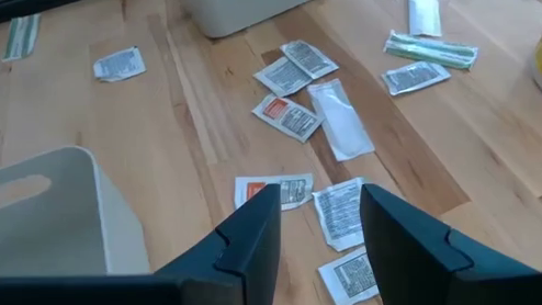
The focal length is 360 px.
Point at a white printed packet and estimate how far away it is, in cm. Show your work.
Pixel: (337, 200)
Edges: (336, 185), (354, 244)
Apparent span = √((354 − 336)² + (244 − 185)²) = 62 px
Real span ≈ 4.8 cm
Depth = focal length × real span / apparent span = 360 × 4.8 / 62 = 27.9 cm
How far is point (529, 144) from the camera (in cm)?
29.2
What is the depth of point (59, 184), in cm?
24.2
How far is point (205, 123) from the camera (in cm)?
33.4
